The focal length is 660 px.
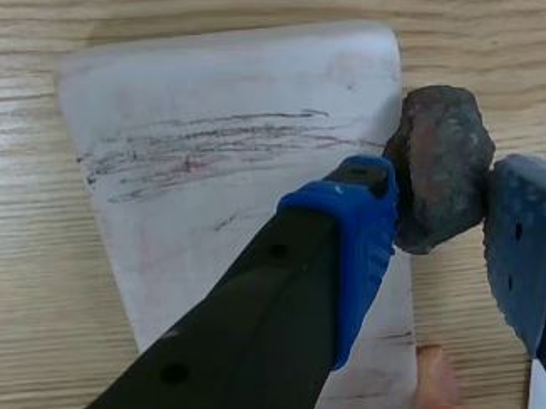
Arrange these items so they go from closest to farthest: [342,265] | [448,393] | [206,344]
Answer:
1. [206,344]
2. [342,265]
3. [448,393]

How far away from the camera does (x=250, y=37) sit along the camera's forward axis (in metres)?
0.124

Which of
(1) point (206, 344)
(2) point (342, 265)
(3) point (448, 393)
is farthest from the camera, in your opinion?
(3) point (448, 393)

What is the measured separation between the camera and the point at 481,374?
173 mm

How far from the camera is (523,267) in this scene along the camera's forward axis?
0.127 metres

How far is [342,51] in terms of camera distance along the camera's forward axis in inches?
4.75

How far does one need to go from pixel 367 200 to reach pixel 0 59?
0.075m

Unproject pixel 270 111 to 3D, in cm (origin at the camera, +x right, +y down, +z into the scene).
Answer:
(0.0, -1.8, 12.7)

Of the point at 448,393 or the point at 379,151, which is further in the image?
the point at 448,393

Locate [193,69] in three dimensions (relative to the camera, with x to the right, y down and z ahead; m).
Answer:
(-0.014, -0.025, 0.124)

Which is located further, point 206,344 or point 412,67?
point 412,67

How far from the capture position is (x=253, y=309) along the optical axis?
93mm

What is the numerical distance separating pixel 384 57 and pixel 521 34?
0.029m

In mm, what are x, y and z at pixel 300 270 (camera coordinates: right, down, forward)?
(4, 10, 102)

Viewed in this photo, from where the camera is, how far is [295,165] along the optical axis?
13.3cm

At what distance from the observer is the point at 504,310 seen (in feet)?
0.457

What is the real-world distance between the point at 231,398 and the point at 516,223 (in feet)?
0.243

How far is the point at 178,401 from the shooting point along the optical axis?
0.078 m

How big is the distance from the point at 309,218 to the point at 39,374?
0.097 meters

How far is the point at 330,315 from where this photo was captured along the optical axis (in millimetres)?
122

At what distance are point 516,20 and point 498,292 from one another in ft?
0.195

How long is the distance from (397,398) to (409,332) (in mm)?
21

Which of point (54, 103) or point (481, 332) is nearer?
point (54, 103)
